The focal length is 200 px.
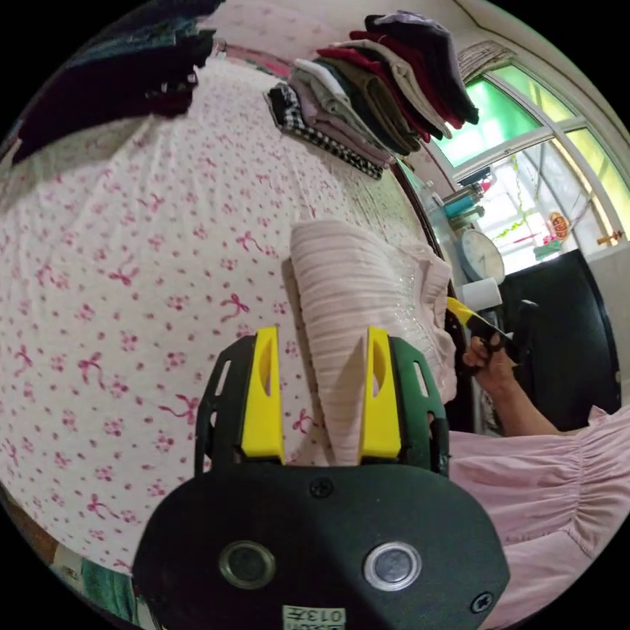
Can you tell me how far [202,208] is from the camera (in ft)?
0.664

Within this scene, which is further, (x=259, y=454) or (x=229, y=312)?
(x=229, y=312)

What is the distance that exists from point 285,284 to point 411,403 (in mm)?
200

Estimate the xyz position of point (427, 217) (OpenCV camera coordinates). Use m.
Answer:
(0.430, -0.384, 0.670)

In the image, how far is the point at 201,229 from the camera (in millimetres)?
197

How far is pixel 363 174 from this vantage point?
50.7 cm

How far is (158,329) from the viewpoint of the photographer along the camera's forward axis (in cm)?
14.7

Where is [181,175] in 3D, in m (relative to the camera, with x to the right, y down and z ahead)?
(-0.171, -0.180, 0.193)

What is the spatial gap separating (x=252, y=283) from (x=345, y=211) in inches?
10.47

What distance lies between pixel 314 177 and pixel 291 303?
284mm

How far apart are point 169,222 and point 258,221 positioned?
0.111 metres

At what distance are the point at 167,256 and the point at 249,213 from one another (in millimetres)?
120

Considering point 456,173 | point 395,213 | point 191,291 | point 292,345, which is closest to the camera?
point 191,291

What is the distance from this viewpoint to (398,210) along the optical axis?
1.882ft

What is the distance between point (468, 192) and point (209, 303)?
1421 mm

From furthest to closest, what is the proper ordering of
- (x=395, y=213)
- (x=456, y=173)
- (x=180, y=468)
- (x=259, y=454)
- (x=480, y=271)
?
(x=456, y=173) > (x=480, y=271) > (x=395, y=213) > (x=180, y=468) > (x=259, y=454)

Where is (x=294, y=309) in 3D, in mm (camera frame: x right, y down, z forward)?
(-24, -7, 241)

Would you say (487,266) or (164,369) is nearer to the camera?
(164,369)

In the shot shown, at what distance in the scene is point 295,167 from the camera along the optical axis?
0.328m

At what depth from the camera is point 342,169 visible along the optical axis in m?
0.438

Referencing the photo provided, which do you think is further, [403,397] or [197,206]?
[197,206]

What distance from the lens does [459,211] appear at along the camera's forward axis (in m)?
0.943

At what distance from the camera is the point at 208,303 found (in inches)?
7.21
